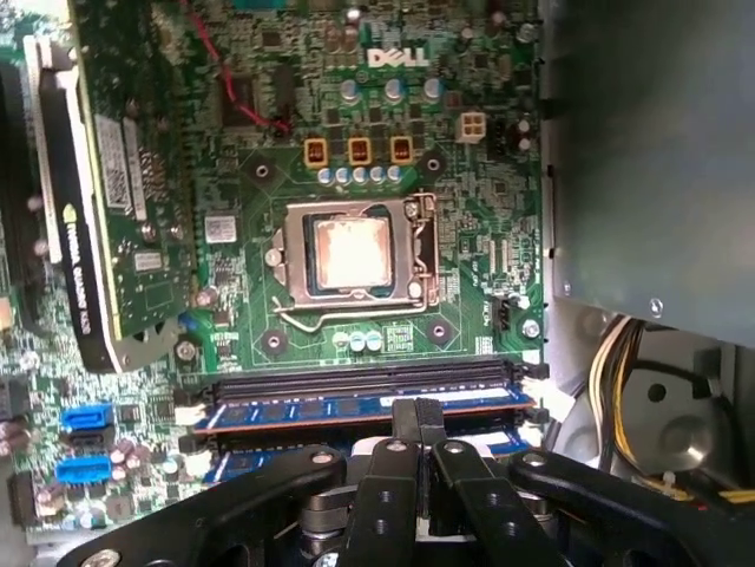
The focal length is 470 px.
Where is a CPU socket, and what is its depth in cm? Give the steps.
Pixel: (342, 254)
Edge pixels: (268, 264), (436, 251)
Size in the image = sqrt((436 - 268)^2 + (264 - 251)^2) = 169 px
Physical size ≈ 7.5 cm
Distance = focal length * physical size / size in the image = 470 * 7.5 / 169 = 20.9 cm
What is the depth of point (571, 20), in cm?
19.4
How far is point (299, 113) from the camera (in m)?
0.198
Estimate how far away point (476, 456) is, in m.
0.117
